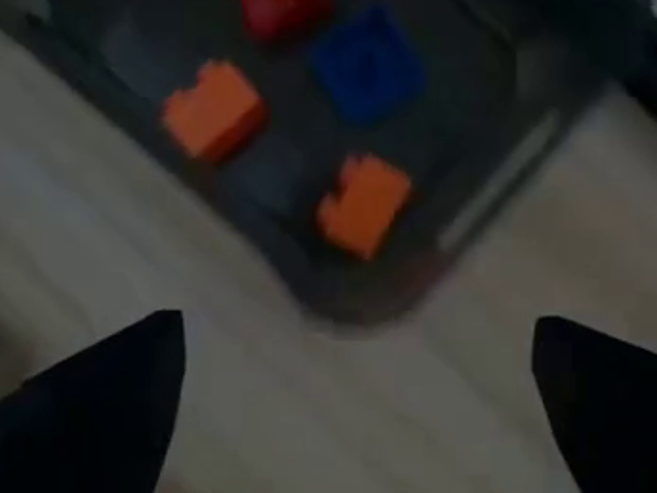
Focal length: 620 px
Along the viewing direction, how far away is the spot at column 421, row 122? About 9.9 inches from the camera.
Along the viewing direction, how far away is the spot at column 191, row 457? About 10.3 inches from the camera.
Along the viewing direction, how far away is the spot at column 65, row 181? About 10.0 inches from the camera.
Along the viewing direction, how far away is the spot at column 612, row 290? About 10.1 inches from the camera.
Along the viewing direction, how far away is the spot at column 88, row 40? About 9.8 inches from the camera.
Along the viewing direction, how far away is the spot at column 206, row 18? About 9.7 inches from the camera.
